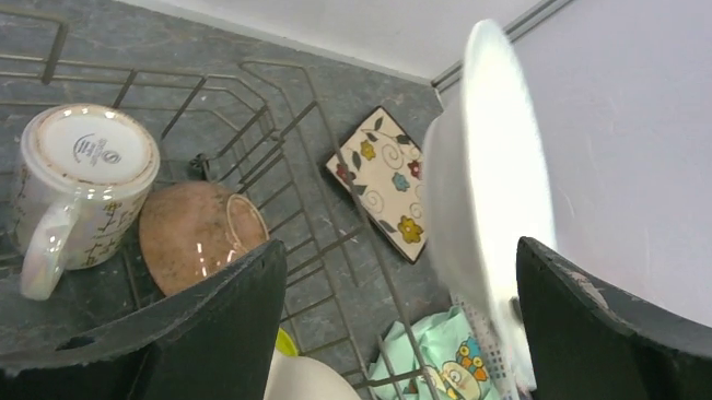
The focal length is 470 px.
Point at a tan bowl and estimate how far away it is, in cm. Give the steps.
Position in the image: (202, 226)
Opposite edges: (143, 256), (245, 198)
Apparent size = √((245 − 143)² + (256 − 198)²) = 117 px
True size ≈ 10.0 cm
Distance = focal length × true size ÷ apparent size = 470 × 10.0 ÷ 117 = 40.2 cm
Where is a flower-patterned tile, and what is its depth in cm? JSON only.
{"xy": [380, 150], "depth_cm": 79.6}
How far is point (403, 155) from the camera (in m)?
0.83
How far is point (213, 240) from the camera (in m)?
0.39
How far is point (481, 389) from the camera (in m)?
0.66
